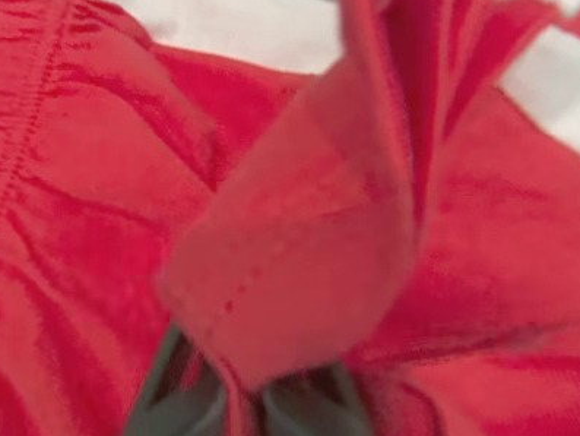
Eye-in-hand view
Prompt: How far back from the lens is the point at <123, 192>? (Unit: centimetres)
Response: Measured from the camera, the point at <123, 192> is 14.1 centimeters away.

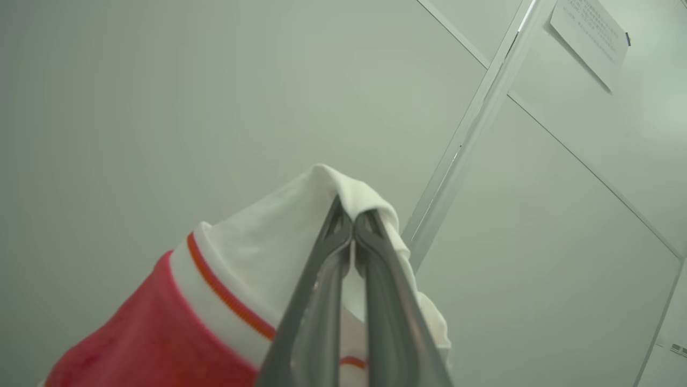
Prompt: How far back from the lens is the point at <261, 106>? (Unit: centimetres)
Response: Measured from the camera, the point at <261, 106> is 46.3 centimeters away.

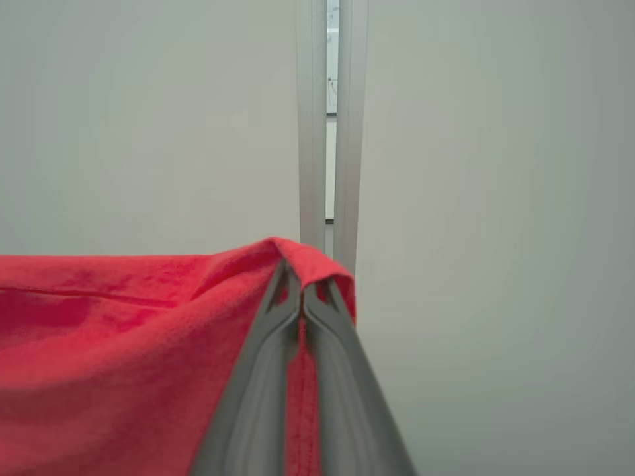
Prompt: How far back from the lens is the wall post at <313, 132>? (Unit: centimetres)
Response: Measured from the camera, the wall post at <313, 132> is 43.4 centimeters away.

